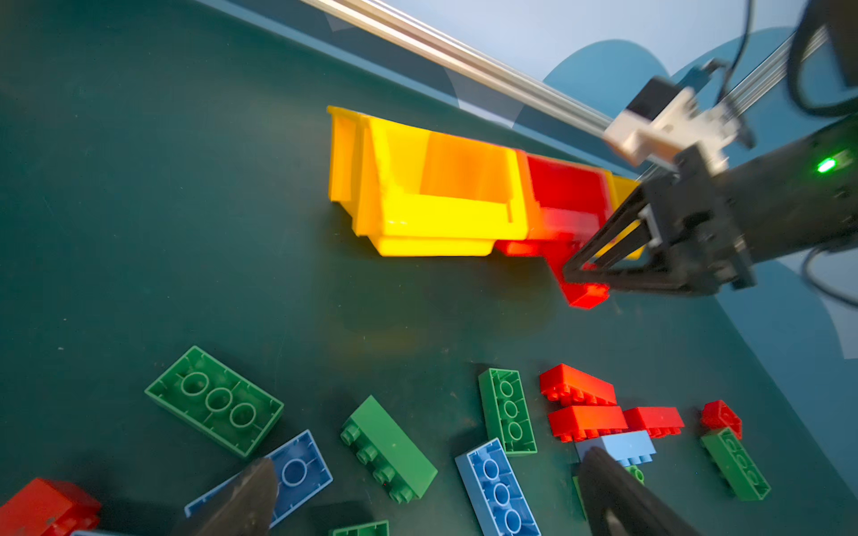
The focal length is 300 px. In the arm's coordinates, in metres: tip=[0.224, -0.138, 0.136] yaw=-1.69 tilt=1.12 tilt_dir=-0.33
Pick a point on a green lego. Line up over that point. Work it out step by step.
Green lego: pixel (502, 391)
Going straight down, the gripper lands at: (339, 494)
Offset right in the picture ~ 0.120 m
Offset up in the picture ~ 0.067 m
Picture right, in the arm's axes = (cos(yaw), sin(yaw)) = (cos(-1.69), sin(-1.69)) = (-0.119, -0.993)
Picture up, in the arm's axes = (-sin(yaw), cos(yaw)) = (0.993, -0.119)
Move = offset right * picture right + offset up * picture up = 0.120 * (-0.119, -0.993) + 0.067 * (0.993, -0.119) = (0.052, -0.127) m
New position = tip + move = (0.224, -0.138) + (0.052, -0.127) = (0.276, -0.265) m
Distance to move = sqrt(0.052**2 + (-0.127)**2) = 0.137 m
Lined up already (within 0.02 m)? 0.137 >= 0.02, so no
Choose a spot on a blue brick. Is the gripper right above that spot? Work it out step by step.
Blue brick: pixel (502, 508)
Going straight down, the gripper lands at: (339, 494)
Offset right in the picture ~ 0.111 m
Offset up in the picture ~ -0.009 m
Picture right, in the arm's axes = (cos(yaw), sin(yaw)) = (cos(-1.69), sin(-1.69)) = (-0.119, -0.993)
Picture up, in the arm's axes = (-sin(yaw), cos(yaw)) = (0.993, -0.119)
Move = offset right * picture right + offset up * picture up = 0.111 * (-0.119, -0.993) + (-0.009) * (0.993, -0.119) = (-0.022, -0.109) m
New position = tip + move = (0.224, -0.138) + (-0.022, -0.109) = (0.202, -0.247) m
Distance to move = sqrt((-0.022)**2 + (-0.109)**2) = 0.111 m
Lined up (within 0.02 m)? 0.111 >= 0.02, so no
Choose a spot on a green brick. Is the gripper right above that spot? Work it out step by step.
Green brick: pixel (203, 393)
Going straight down, the gripper lands at: (339, 494)
Offset right in the picture ~ -0.088 m
Offset up in the picture ~ 0.044 m
Picture right, in the arm's axes = (cos(yaw), sin(yaw)) = (cos(-1.69), sin(-1.69)) = (-0.119, -0.993)
Picture up, in the arm's axes = (-sin(yaw), cos(yaw)) = (0.993, -0.119)
Move = offset right * picture right + offset up * picture up = -0.088 * (-0.119, -0.993) + 0.044 * (0.993, -0.119) = (0.054, 0.082) m
New position = tip + move = (0.224, -0.138) + (0.054, 0.082) = (0.278, -0.056) m
Distance to move = sqrt(0.054**2 + 0.082**2) = 0.098 m
Lined up (within 0.02 m)? 0.098 >= 0.02, so no
